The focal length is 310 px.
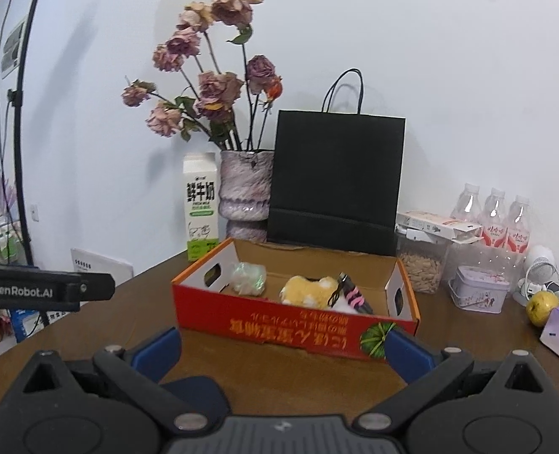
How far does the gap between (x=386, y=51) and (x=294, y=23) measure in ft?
0.734

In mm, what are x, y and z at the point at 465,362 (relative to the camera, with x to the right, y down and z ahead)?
(53, 37, 71)

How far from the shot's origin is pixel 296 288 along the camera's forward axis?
0.435 m

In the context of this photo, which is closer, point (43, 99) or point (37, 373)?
point (37, 373)

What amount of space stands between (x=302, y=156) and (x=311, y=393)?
42.3 centimetres

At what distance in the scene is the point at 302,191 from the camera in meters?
0.602

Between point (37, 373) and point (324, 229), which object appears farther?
point (324, 229)

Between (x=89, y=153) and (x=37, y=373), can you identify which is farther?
(x=89, y=153)

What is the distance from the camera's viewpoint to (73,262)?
45.20 inches

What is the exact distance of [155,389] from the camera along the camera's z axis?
63mm

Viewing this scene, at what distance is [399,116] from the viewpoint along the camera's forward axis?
596 millimetres

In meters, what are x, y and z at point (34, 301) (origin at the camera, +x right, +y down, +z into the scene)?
(-0.135, 0.037, 0.129)

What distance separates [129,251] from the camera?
0.992 meters

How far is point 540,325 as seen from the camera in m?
0.395

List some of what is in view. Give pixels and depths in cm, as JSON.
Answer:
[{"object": "small tin", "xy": [479, 293], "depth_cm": 47.8}, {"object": "yellow-green apple", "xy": [542, 308], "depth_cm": 39.4}]

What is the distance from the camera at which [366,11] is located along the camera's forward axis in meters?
0.560

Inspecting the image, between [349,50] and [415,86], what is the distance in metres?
0.164

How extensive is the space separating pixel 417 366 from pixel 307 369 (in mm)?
284
